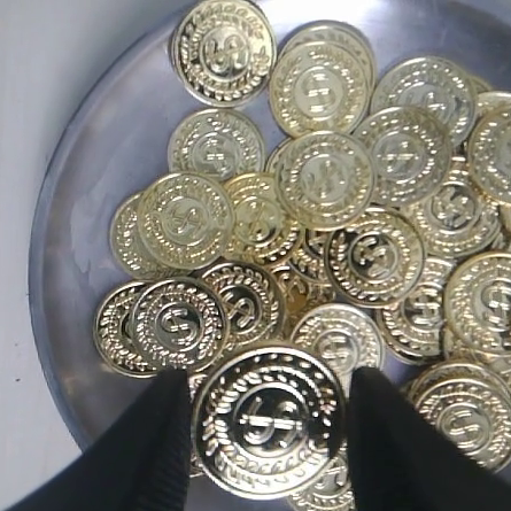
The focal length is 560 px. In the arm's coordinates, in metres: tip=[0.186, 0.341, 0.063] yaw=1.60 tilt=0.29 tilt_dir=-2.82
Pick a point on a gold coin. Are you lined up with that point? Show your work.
Gold coin: at (223, 43)
Going straight down, the gripper lands at: (270, 411)
Error right in the picture ≈ -0.022 m
Error up in the picture ≈ 0.097 m
Picture right, in the arm's axes = (cos(yaw), sin(yaw)) = (cos(1.60), sin(1.60)) = (-0.029, 1.000)
Picture up, in the arm's axes = (-sin(yaw), cos(yaw)) = (-1.000, -0.029)
Move = error right * picture right + error up * picture up = -0.022 * (-0.029, 1.000) + 0.097 * (-1.000, -0.029) = (-0.096, -0.025) m
Goal = tip + move = (0.186, 0.341) + (-0.096, -0.025) = (0.090, 0.316) m
Length of the move = sqrt((-0.096)^2 + (-0.025)^2) = 0.099 m
Lined up (within 0.02 m)? 0.099 >= 0.02, so no
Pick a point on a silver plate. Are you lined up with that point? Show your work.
Silver plate: at (110, 152)
Going straight down, the gripper lands at: (270, 411)
Error right in the picture ≈ -0.061 m
Error up in the picture ≈ 0.061 m
Picture right, in the arm's axes = (cos(yaw), sin(yaw)) = (cos(1.60), sin(1.60)) = (-0.029, 1.000)
Picture up, in the arm's axes = (-sin(yaw), cos(yaw)) = (-1.000, -0.029)
Move = error right * picture right + error up * picture up = -0.061 * (-0.029, 1.000) + 0.061 * (-1.000, -0.029) = (-0.059, -0.063) m
Goal = tip + move = (0.186, 0.341) + (-0.059, -0.063) = (0.127, 0.278) m
Length of the move = sqrt((-0.059)^2 + (-0.063)^2) = 0.086 m
Lined up (within 0.02 m)? 0.086 >= 0.02, so no
